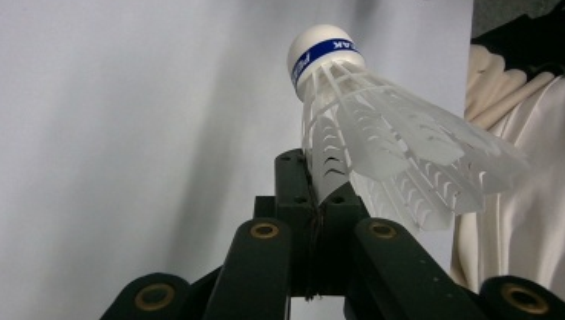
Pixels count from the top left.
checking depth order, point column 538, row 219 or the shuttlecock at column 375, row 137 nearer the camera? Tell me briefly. The shuttlecock at column 375, row 137 sits closer.
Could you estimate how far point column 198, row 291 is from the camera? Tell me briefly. Somewhere near 0.062 metres.
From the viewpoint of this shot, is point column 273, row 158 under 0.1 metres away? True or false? false
